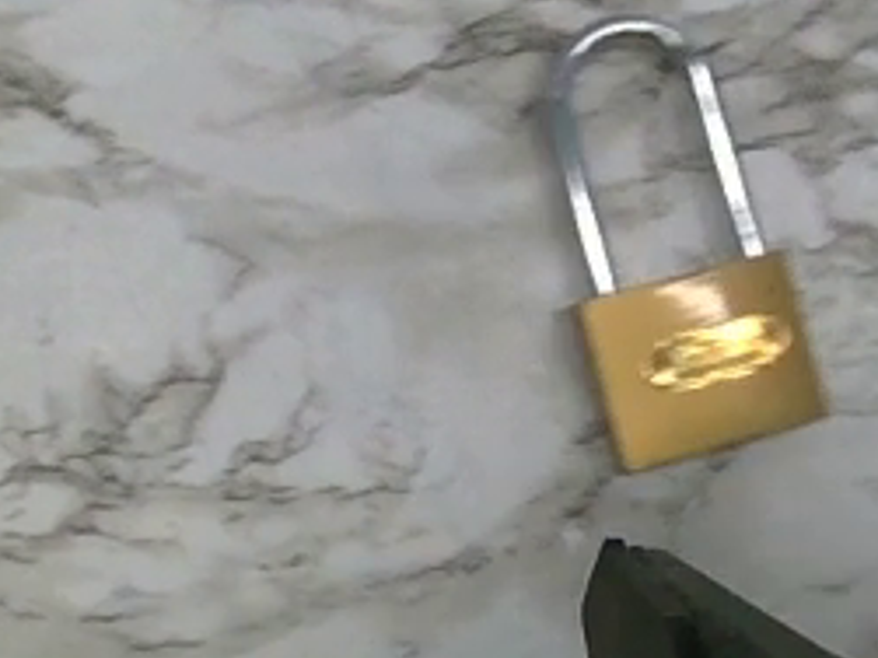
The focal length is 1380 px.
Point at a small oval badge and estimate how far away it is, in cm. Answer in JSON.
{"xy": [732, 351], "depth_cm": 34.4}
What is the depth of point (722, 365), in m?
0.34
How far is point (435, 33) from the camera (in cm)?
35.8
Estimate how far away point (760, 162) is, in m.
0.37
